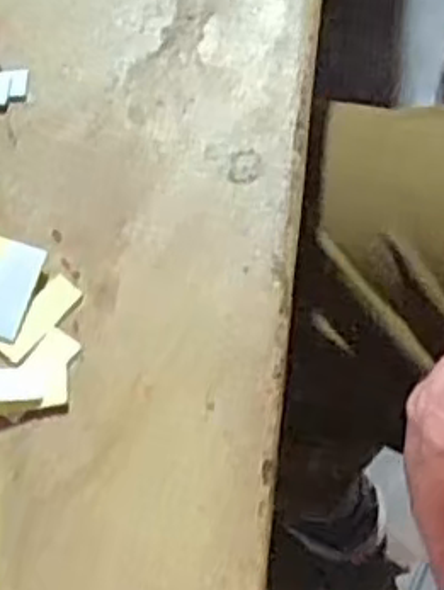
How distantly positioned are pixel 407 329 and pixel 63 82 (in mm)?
185

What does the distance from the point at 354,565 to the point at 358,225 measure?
50.0cm

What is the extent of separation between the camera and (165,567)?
10.34 inches

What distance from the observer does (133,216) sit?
30.0 centimetres

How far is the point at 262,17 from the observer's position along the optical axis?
1.060 ft

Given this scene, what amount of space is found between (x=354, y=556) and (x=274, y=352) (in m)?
0.593

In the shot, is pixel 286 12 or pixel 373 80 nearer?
pixel 286 12

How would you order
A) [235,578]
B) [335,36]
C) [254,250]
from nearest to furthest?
[235,578]
[254,250]
[335,36]

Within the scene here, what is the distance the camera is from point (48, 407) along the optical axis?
27.8 centimetres

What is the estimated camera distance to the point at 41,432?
0.277m

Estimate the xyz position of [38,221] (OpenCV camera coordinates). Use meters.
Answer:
(-0.058, -0.023, 0.301)

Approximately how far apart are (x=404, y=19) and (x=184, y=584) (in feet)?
3.525

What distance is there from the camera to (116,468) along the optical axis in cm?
27.3

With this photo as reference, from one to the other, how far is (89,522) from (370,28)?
1.048 metres

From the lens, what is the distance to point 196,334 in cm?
28.5

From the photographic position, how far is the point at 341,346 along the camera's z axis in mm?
420

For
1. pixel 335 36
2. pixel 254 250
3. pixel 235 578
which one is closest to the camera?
pixel 235 578

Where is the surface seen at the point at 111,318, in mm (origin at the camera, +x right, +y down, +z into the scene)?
(-33, 7, 289)

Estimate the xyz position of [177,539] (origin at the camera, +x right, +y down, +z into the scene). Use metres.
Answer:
(-0.012, 0.066, 0.265)

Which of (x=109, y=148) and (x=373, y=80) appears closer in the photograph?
(x=109, y=148)

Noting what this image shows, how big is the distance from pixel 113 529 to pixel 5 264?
3.34 inches

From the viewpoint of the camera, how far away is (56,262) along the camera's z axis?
11.67 inches

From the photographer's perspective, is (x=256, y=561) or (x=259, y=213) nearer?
(x=256, y=561)
